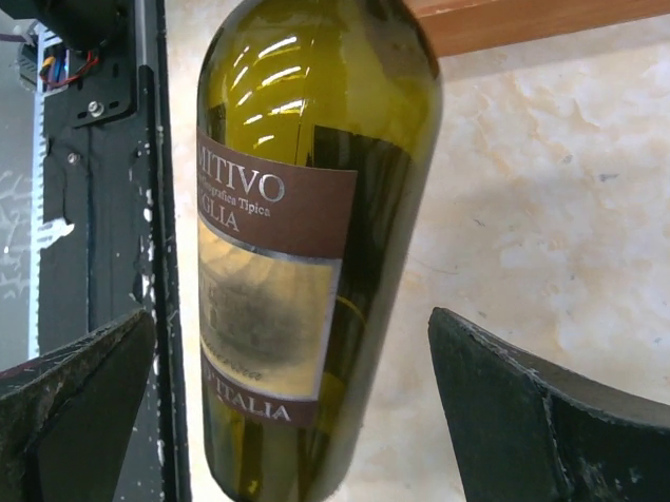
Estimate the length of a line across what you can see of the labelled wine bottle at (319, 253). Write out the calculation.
True size ≈ 6.5 cm
Edges: (198, 253), (406, 253)
Apparent size = 406 − 198 = 208 px
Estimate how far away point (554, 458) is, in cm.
7.8
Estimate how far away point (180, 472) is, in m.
0.336
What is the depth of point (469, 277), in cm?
29.9
